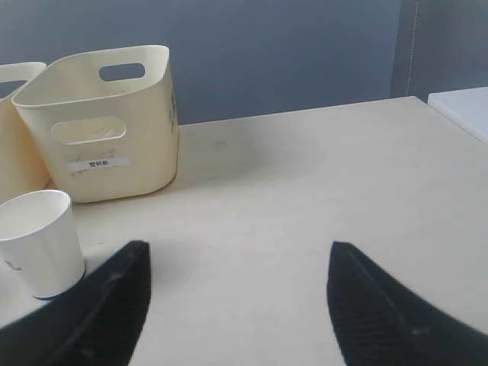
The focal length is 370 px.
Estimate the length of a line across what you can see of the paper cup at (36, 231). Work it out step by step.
Real size ≈ 10.2 cm
Opposite edges: (28, 194), (51, 297)
Apparent size = √((51 − 28)² + (297 − 194)²) = 106 px
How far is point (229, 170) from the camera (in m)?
0.534
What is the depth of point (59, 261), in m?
0.341
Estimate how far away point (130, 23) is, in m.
0.890
